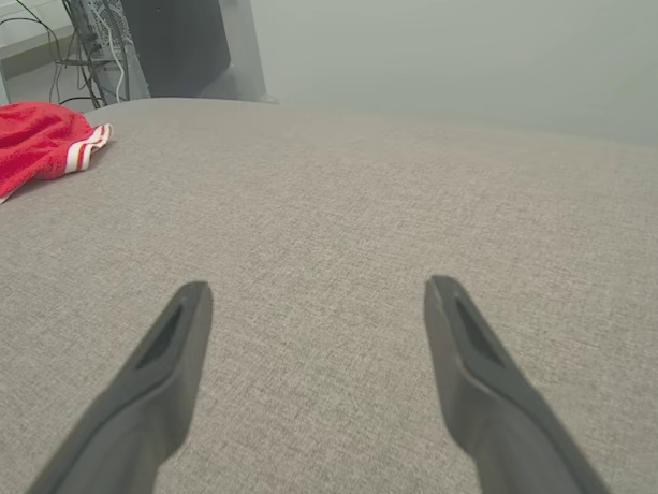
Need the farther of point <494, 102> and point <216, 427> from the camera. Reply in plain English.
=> Of the two, point <494, 102> and point <216, 427>, the farther is point <494, 102>.
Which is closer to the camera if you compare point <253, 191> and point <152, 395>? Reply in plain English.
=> Checking point <253, 191> against point <152, 395>, the one with less depth is point <152, 395>.
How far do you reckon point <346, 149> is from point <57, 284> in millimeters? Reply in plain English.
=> Measured point to point, point <346, 149> and point <57, 284> are 204 millimetres apart.
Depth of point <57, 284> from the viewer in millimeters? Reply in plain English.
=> The estimated depth of point <57, 284> from the camera is 288 millimetres.
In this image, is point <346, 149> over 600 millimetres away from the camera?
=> nope
